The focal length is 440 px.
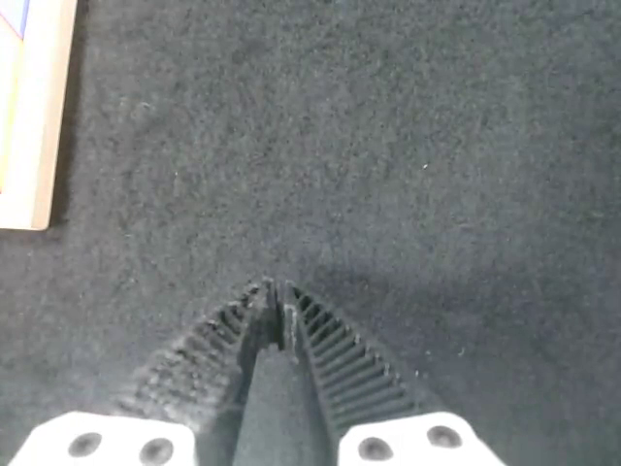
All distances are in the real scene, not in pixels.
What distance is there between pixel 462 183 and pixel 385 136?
0.03 m

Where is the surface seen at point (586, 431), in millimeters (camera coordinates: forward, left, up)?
(129, -83, -61)

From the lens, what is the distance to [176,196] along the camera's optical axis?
0.465 ft

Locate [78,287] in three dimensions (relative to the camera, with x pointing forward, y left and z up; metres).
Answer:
(0.141, 0.072, -0.020)

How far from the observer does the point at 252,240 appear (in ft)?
0.46

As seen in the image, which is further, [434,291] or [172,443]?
[434,291]

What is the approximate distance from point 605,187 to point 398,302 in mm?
71

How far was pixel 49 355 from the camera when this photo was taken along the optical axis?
0.14m

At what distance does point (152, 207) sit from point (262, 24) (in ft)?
0.23

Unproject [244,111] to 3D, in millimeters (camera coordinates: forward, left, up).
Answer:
(142, 20, 37)

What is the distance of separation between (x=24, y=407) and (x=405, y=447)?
0.12 m

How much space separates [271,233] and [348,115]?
0.04 metres

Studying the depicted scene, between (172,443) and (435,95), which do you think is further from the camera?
(435,95)

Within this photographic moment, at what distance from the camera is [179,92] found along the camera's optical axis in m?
0.14

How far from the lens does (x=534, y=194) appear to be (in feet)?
0.44

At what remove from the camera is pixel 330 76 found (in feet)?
0.46

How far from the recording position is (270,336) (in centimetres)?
12.1

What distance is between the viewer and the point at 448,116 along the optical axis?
0.14 meters

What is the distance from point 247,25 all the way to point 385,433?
0.13 metres

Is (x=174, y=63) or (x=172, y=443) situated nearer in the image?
(x=172, y=443)

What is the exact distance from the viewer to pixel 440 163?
0.14 m
